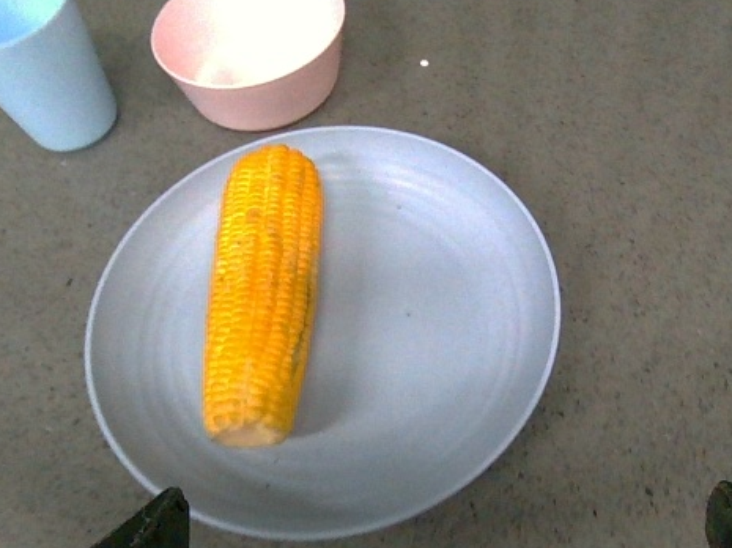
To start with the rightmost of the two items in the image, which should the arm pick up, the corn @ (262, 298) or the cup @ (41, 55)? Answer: the corn
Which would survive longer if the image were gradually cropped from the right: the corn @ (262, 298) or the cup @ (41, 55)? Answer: the cup
